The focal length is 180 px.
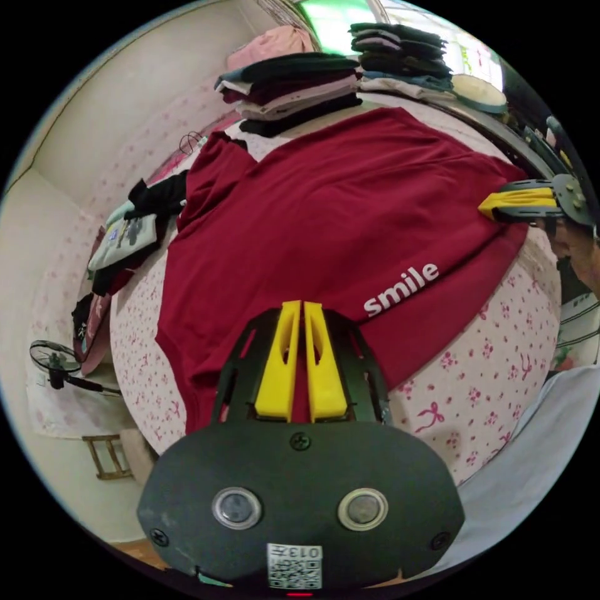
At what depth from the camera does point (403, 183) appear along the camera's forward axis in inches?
6.73

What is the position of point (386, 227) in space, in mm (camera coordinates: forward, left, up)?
(153, -85, 71)

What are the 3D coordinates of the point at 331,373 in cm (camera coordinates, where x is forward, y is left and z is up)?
(7.3, -1.4, -3.2)

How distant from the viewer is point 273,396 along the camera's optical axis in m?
0.064

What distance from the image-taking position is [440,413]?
0.343 ft

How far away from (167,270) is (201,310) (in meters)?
0.135

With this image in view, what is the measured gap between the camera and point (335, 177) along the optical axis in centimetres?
20.3

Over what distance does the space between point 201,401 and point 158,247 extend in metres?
0.337

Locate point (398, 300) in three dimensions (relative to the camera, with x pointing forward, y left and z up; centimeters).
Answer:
(14.0, -8.6, 0.0)

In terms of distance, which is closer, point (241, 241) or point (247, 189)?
point (241, 241)

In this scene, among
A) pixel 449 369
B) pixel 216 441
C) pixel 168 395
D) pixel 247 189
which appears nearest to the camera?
pixel 216 441

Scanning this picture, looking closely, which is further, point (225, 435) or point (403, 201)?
point (403, 201)

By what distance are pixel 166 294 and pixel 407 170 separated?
0.390m

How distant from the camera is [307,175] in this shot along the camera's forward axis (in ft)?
0.759

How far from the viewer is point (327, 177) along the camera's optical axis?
20.8cm

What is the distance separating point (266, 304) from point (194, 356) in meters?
0.119

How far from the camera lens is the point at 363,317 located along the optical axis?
144 mm

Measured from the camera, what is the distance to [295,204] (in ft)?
0.684

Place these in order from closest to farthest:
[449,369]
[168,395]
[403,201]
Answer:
[449,369]
[403,201]
[168,395]

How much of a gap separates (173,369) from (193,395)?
0.048m

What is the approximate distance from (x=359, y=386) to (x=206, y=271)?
0.757 ft

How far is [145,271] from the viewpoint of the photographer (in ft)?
1.036

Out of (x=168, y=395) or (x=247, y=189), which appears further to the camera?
(x=247, y=189)
